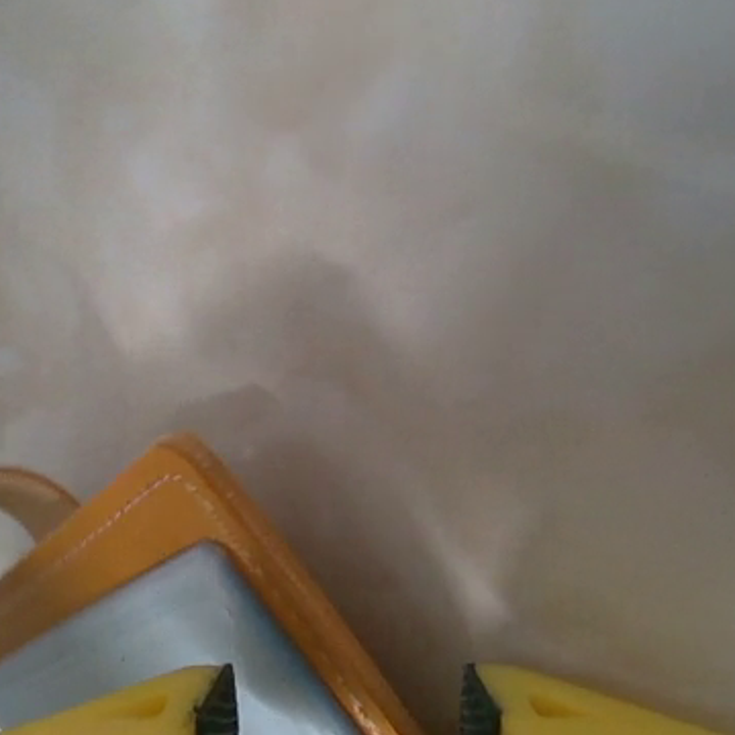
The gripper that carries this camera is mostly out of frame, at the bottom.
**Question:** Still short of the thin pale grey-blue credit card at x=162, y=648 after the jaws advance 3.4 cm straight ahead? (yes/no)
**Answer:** no

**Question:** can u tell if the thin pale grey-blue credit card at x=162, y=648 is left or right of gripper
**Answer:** left

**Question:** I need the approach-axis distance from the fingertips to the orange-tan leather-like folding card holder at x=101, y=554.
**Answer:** ~3.0 cm

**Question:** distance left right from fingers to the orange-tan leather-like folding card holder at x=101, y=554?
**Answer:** 3.7 cm left

